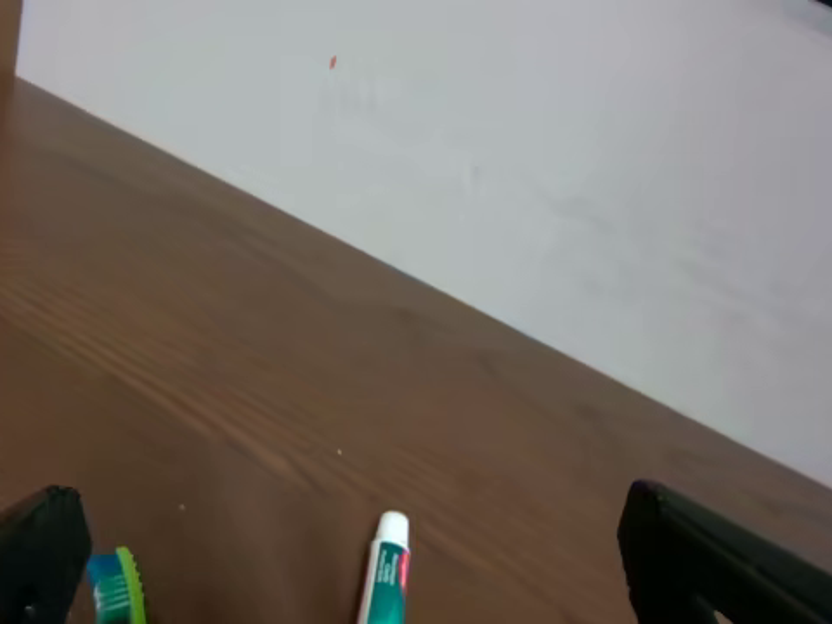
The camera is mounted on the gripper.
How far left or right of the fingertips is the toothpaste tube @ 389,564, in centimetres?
2.5 cm right

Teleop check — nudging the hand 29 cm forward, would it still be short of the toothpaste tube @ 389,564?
No

